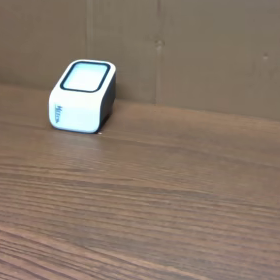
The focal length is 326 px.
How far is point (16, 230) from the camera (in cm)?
33.8
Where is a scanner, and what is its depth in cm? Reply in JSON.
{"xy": [84, 96], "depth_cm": 51.7}
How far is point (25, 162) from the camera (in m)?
0.452
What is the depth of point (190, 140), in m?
0.521
